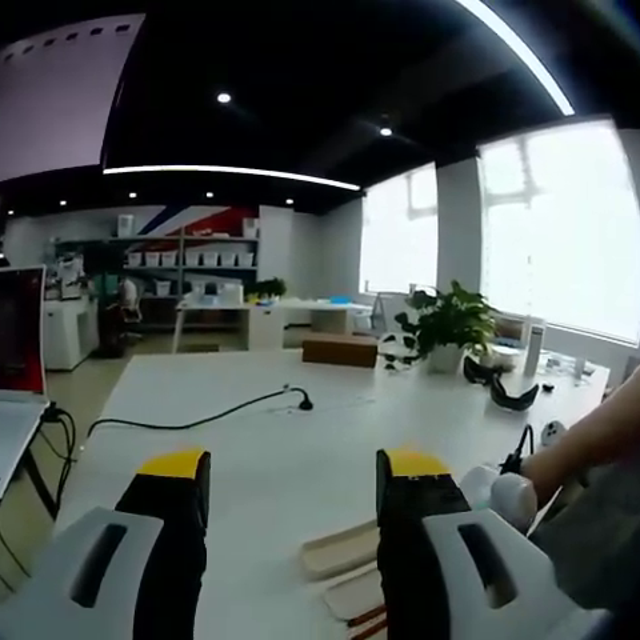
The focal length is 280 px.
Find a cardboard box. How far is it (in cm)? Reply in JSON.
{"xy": [320, 347], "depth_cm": 116.5}
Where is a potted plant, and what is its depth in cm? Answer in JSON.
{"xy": [454, 323], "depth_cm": 103.2}
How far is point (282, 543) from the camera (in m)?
0.291
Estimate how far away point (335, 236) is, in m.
6.460
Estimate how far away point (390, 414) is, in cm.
70.6
